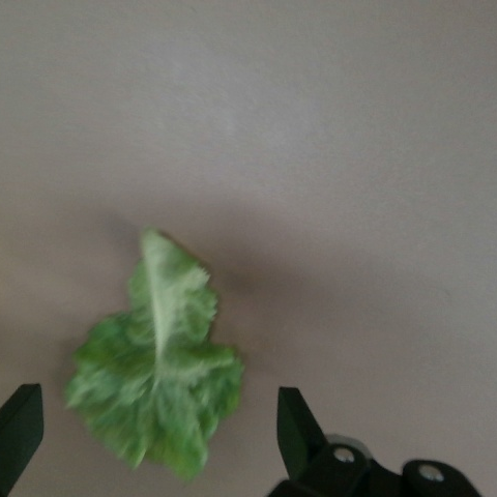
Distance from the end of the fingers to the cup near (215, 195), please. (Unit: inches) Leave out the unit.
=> No cup in this image.
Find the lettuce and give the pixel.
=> (156, 388)
